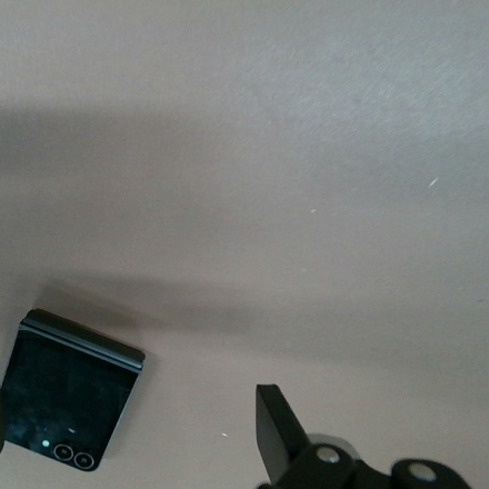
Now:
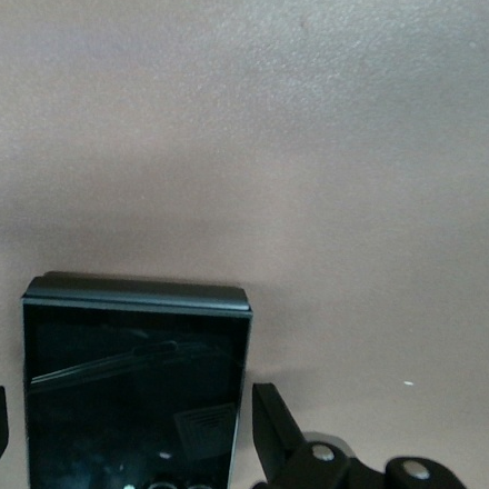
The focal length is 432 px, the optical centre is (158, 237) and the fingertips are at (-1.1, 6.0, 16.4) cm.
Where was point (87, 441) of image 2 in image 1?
[30, 409]
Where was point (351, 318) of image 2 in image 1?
[200, 389]
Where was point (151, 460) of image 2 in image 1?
[63, 431]
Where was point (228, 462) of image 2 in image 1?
[105, 445]
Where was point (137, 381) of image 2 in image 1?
[69, 385]
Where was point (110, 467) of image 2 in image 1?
[39, 427]
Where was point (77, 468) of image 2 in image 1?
[20, 421]
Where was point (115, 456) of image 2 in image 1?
[43, 422]
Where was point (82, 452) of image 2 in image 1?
[26, 414]
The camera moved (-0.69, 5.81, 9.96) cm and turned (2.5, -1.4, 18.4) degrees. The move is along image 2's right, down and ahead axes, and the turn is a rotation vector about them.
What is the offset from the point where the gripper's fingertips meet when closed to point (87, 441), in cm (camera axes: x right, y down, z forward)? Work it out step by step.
Match in image 1: (30, 409)
Lens distortion: small
With the camera's turn undone = (30, 409) rotated by (-2.5, 1.4, -18.4) degrees = (103, 461)
Disparity in y = 461 - 441 = 20 px
Pixels from centre = 461 - 237 = 224 px
Depth = (focal length · move down - pixels from centre · move ahead) / disparity = (432 · 5.81 - 224 · 9.96) / 20 = (2509.92 - 2231.04) / 20 = 278.88 / 20 = 13.9 cm
Right of the camera = (x - centre x) · depth / focal length = (87 - 158) · 13.9 / 432 = -2.3 cm
Down from the camera = (y - centre y) · depth / focal length = (441 - 237) · 13.9 / 432 = 6.6 cm
Offset = (right, down, depth) - fingertips = (-2.3, 6.6, 13.9) - (-1.1, 6.0, 16.4) = (-1.2, 0.6, -2.5) cm
Between the fingers? yes
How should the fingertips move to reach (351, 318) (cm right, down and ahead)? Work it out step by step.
Match in image 1: (200, 389)
Lens distortion: small
With the camera's turn undone = (200, 389) rotated by (-2.5, 1.4, -18.4) degrees = (261, 388)
Disparity in x = 261 - 351 = -90 px
Pixels from centre = 261 - 158 = 103 px
Depth = (focal length · move right - pixels from centre · move ahead) / disparity = (432 · (-0.69) - 103 · 9.96) / (-90) = (-298.08 - 1025.88) / (-90) = -1323.96 / (-90) = 14.7 cm
Right of the camera = (x - centre x) · depth / focal length = (351 - 158) · 14.7 / 432 = 6.6 cm
Down from the camera = (y - centre y) · depth / focal length = (318 - 237) · 14.7 / 432 = 2.8 cm
Offset = (right, down, depth) - fingertips = (6.6, 2.8, 14.7) - (-1.1, 6.0, 16.4) = (7.7, -3.2, -1.7) cm
Between the fingers? no
